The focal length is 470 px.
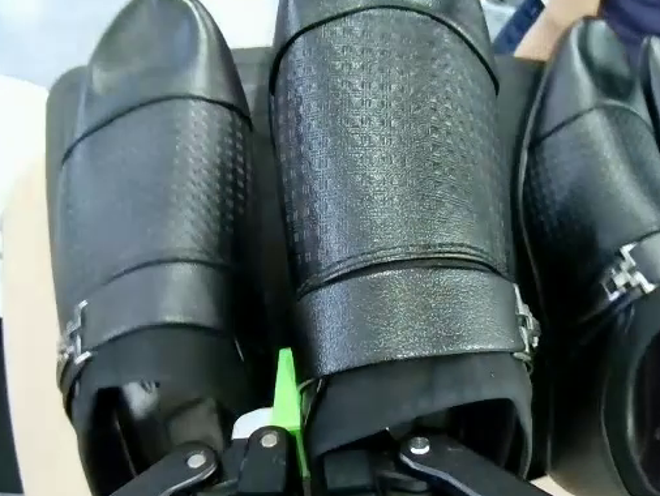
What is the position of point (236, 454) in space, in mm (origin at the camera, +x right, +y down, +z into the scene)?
(-21, 48, 101)

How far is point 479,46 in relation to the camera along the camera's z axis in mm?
135

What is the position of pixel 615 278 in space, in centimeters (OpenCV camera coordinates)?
(12.6, 1.3, 18.2)

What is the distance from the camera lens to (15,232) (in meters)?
0.296

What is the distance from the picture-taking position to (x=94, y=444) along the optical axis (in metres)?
0.134

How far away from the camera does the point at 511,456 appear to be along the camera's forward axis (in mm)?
116

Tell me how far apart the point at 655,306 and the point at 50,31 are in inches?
71.88

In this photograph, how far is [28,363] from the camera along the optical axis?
0.909ft

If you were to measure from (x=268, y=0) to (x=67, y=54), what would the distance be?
0.720 metres

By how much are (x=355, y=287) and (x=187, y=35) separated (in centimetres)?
14.7

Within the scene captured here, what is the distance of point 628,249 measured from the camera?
18.2cm

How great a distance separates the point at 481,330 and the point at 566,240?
13.1cm

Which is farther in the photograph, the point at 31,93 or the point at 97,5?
the point at 97,5

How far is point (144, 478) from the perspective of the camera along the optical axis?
91 millimetres

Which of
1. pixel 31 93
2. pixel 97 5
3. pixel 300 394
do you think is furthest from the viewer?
pixel 97 5

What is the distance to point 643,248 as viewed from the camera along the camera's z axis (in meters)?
0.179

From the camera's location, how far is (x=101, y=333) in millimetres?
133

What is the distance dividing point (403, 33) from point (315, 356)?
90mm

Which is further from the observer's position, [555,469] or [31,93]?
[31,93]

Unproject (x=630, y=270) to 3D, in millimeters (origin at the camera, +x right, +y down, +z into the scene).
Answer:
(132, 10, 178)

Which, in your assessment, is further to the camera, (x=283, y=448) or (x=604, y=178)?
(x=604, y=178)

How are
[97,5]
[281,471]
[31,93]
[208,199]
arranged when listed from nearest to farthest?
[281,471] → [208,199] → [31,93] → [97,5]
